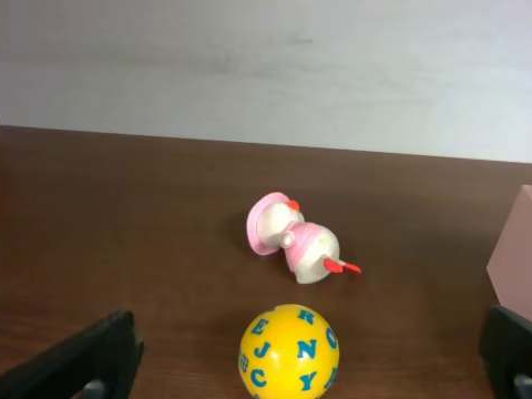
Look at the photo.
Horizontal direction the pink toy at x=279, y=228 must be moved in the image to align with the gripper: right.
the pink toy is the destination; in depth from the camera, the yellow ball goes farther
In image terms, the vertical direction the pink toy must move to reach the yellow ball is down.
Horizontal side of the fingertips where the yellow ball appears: left
